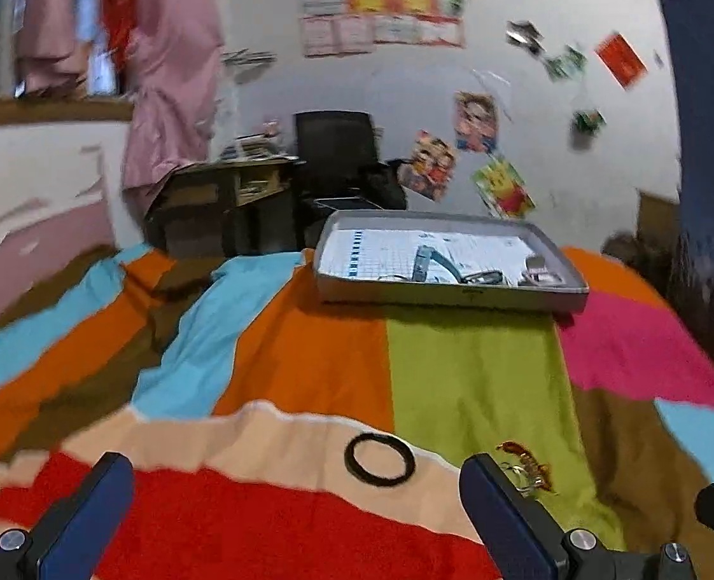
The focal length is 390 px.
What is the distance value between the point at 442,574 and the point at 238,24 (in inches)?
106.38

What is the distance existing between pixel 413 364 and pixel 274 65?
228.8 cm

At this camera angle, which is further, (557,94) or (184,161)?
(557,94)

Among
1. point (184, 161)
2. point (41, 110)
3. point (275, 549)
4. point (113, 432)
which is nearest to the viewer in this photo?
point (275, 549)

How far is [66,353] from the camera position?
0.567 meters

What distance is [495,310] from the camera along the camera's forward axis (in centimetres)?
45.8

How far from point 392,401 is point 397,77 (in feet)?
7.224

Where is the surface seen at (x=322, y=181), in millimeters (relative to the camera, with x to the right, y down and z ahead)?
(-162, -551, 1929)

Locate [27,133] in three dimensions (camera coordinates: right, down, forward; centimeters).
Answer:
(-79.7, -44.5, 67.0)

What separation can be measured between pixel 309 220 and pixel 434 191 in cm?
76.5

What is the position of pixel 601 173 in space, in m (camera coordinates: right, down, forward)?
(1.597, -0.798, 2.098)

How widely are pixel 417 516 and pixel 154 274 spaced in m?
0.842

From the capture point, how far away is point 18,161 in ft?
2.149

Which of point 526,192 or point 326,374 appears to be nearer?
point 326,374

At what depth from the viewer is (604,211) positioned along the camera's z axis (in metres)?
2.173

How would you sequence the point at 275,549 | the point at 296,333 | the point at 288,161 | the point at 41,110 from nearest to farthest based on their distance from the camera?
1. the point at 275,549
2. the point at 296,333
3. the point at 41,110
4. the point at 288,161

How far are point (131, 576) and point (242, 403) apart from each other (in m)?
0.200

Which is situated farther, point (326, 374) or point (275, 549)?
point (326, 374)

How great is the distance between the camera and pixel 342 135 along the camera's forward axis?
2.047 metres

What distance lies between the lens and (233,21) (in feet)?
6.487

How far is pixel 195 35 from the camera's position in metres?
1.370

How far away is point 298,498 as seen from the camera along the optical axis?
0.254m

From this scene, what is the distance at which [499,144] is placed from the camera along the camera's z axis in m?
2.143
